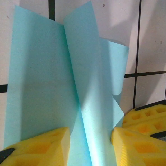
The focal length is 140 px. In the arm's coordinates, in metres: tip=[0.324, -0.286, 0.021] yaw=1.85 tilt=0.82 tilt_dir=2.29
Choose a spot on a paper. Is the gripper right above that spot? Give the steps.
Paper: at (48, 86)
Spot straight below the gripper: (90, 133)
Error right in the picture ≈ -0.023 m
Error up in the picture ≈ 0.034 m
Picture right, in the arm's axes = (cos(yaw), sin(yaw)) = (cos(1.85), sin(1.85)) = (-0.276, 0.961)
Picture up, in the arm's axes = (-sin(yaw), cos(yaw)) = (-0.961, -0.276)
Move = error right × picture right + error up × picture up = -0.023 × (-0.276, 0.961) + 0.034 × (-0.961, -0.276) = (-0.026, -0.031) m
Goal = tip + move = (0.324, -0.286) + (-0.026, -0.031) = (0.298, -0.317) m
Distance to move = √((-0.026)² + (-0.031)²) = 0.040 m
Lined up (within 0.02 m)? 0.040 ≥ 0.02, so no
